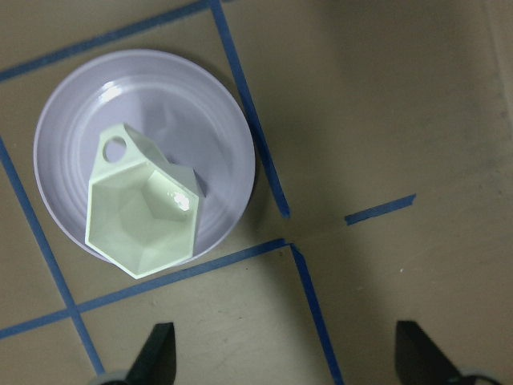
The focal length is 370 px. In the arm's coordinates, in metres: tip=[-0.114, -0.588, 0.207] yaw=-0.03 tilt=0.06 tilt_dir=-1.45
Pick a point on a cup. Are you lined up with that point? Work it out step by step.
Cup: pixel (145, 208)
Where the gripper would land: (269, 217)
Offset right in the image ~ -0.116 m
Offset up in the image ~ 0.015 m
Image right, in the arm's axes = (cos(yaw), sin(yaw)) = (cos(-0.03), sin(-0.03)) = (1.000, -0.030)
Image up, in the arm's axes = (-sin(yaw), cos(yaw)) = (0.030, 1.000)
Move = offset right * image right + offset up * image up = -0.116 * (1.000, -0.030) + 0.015 * (0.030, 1.000) = (-0.116, 0.018) m
Target = tip + move = (-0.114, -0.588) + (-0.116, 0.018) = (-0.230, -0.570) m
Distance to move = sqrt((-0.116)**2 + 0.018**2) = 0.117 m
Lined up (within 0.02 m)? 0.117 >= 0.02, so no
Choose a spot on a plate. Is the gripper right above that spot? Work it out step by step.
Plate: pixel (73, 136)
Where the gripper would land: (269, 217)
Offset right in the image ~ -0.185 m
Offset up in the image ~ 0.082 m
Image right, in the arm's axes = (cos(yaw), sin(yaw)) = (cos(-0.03), sin(-0.03)) = (1.000, -0.030)
Image up, in the arm's axes = (-sin(yaw), cos(yaw)) = (0.030, 1.000)
Move = offset right * image right + offset up * image up = -0.185 * (1.000, -0.030) + 0.082 * (0.030, 1.000) = (-0.183, 0.088) m
Target = tip + move = (-0.114, -0.588) + (-0.183, 0.088) = (-0.297, -0.500) m
Distance to move = sqrt((-0.183)**2 + 0.088**2) = 0.203 m
Lined up (within 0.02 m)? 0.203 >= 0.02, so no
